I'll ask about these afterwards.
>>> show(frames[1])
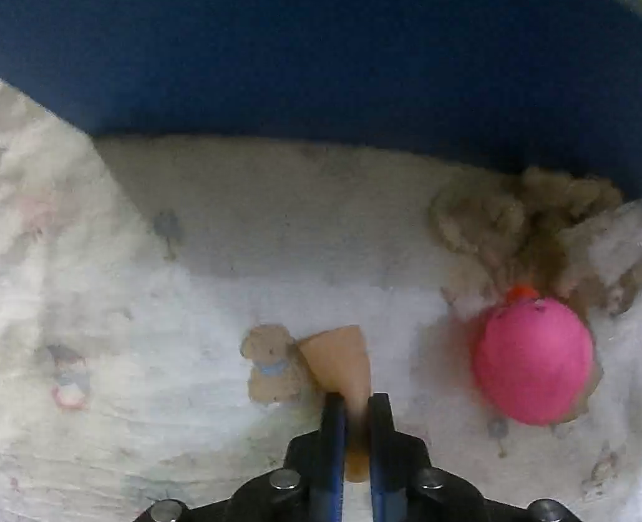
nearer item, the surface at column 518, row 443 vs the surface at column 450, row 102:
surface at column 450, row 102
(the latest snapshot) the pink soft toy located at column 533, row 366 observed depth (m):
0.111
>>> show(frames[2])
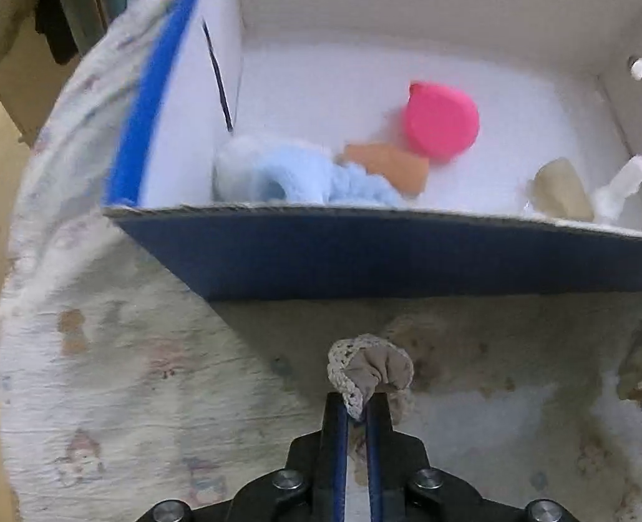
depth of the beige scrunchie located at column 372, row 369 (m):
0.132
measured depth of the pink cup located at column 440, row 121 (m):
0.203
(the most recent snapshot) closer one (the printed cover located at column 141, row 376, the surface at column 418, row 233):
surface at column 418, row 233
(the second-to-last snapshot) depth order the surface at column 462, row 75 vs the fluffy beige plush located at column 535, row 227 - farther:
fluffy beige plush located at column 535, row 227
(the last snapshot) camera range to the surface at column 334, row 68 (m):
0.254
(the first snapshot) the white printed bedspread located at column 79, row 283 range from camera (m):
0.126
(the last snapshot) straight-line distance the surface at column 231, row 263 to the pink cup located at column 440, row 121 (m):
0.145
